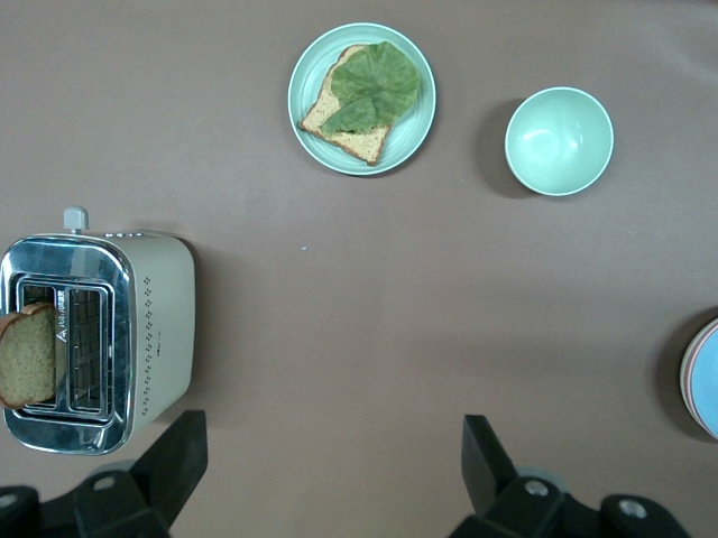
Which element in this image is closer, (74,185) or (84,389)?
(84,389)

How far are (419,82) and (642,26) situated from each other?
12.16 inches

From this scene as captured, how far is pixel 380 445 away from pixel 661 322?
1.454ft

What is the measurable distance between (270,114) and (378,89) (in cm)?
15.7

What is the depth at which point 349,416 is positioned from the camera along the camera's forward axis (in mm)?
653

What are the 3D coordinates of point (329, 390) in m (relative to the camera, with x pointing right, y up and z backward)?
(-0.050, -0.175, -0.650)

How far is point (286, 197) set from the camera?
0.62 meters

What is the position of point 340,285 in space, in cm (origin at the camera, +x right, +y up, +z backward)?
(-3.2, -1.7, -63.2)

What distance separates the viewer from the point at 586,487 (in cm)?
64.5

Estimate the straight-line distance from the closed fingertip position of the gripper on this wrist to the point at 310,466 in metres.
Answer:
0.56

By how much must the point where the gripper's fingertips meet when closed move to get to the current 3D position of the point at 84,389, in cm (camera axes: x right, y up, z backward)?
(-30.8, -7.0, -32.9)

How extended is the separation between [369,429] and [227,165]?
44.2 cm

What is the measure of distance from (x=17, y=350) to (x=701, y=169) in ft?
2.84

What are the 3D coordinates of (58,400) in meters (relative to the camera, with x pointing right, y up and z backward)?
(-0.344, -0.144, -0.488)

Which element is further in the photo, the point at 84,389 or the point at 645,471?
the point at 645,471

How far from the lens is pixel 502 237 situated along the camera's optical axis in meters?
0.61

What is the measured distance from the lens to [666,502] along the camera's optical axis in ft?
2.10

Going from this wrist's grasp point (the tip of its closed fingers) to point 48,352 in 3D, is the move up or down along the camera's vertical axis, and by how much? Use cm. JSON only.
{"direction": "down", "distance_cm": 2.7}

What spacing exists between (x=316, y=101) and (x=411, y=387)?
0.43 m

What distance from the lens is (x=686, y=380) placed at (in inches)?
23.28

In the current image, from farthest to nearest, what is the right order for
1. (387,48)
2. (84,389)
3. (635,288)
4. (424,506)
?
(424,506)
(635,288)
(387,48)
(84,389)

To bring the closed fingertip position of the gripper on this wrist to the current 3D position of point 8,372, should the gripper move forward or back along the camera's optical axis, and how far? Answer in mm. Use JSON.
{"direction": "forward", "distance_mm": 281}

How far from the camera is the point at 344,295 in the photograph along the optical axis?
63.3 cm

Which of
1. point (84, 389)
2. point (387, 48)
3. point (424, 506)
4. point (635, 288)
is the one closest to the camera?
point (84, 389)

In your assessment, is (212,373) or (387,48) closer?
(387,48)

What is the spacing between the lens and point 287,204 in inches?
24.56

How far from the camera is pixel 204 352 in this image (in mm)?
654
